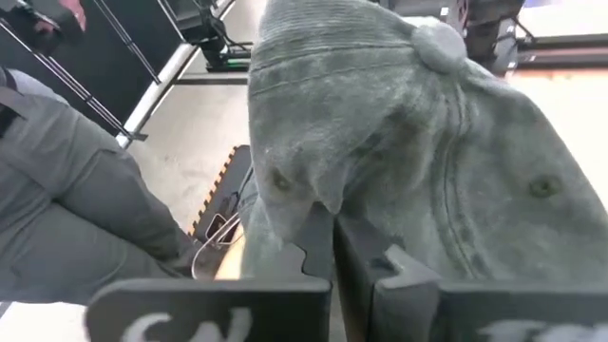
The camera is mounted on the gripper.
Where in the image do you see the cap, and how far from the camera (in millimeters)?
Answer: [428, 162], 108 millimeters
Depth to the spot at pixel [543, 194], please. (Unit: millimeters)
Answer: Approximately 110 millimeters.
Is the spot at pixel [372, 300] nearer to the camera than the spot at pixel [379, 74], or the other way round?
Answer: The spot at pixel [372, 300].
